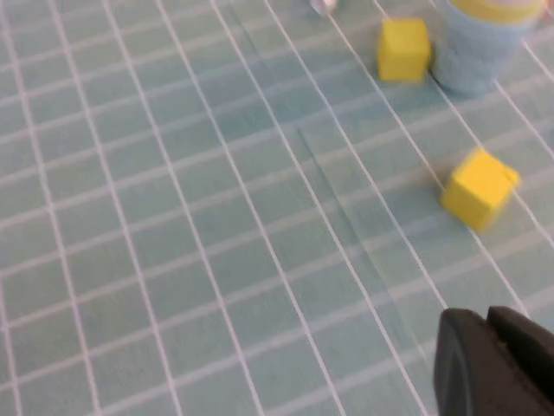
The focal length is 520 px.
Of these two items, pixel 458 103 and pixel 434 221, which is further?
pixel 458 103

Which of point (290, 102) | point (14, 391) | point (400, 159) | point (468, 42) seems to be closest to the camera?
point (14, 391)

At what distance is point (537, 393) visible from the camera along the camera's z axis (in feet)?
0.269

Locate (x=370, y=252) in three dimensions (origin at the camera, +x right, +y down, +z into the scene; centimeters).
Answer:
(6.8, 2.8, 39.2)

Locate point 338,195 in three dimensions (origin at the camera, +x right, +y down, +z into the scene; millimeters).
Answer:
(47, -15, 416)

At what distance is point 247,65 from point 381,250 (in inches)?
8.41

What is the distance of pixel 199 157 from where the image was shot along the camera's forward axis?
1.429 ft

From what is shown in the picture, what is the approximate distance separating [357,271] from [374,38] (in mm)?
236

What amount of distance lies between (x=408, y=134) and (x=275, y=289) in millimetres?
175

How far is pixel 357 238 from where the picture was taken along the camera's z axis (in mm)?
398

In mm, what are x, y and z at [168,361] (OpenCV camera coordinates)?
(-74, 99, 356)

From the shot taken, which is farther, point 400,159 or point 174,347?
point 400,159

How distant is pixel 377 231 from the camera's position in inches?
15.75

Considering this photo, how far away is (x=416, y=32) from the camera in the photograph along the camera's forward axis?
444mm

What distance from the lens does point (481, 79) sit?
43.3 cm

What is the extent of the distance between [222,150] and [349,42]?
0.539ft

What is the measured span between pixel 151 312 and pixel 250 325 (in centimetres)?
7.1

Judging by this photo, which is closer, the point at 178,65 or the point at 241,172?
the point at 241,172

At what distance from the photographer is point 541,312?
0.369 metres

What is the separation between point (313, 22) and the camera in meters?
0.507

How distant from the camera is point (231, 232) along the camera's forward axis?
402 millimetres

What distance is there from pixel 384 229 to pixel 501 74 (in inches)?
7.60

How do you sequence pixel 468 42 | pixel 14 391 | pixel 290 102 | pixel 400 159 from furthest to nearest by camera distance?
pixel 290 102 > pixel 400 159 > pixel 468 42 > pixel 14 391
